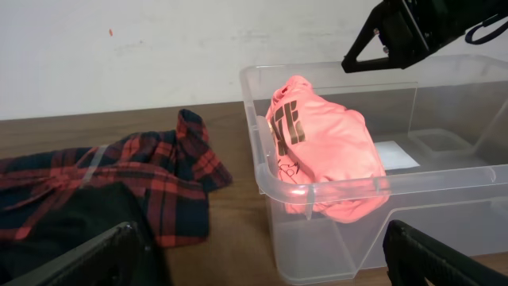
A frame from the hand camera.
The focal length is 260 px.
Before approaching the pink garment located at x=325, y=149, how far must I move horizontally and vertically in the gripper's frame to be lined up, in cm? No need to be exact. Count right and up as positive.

6, -3

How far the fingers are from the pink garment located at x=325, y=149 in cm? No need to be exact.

15

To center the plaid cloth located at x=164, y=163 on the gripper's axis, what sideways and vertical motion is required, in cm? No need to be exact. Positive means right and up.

-12, -10

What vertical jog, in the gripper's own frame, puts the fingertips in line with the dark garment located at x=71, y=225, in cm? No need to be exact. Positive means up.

-10

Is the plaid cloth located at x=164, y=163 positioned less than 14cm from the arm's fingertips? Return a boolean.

false

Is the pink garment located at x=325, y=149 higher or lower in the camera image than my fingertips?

higher

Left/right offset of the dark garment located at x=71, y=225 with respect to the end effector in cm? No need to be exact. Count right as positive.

-17

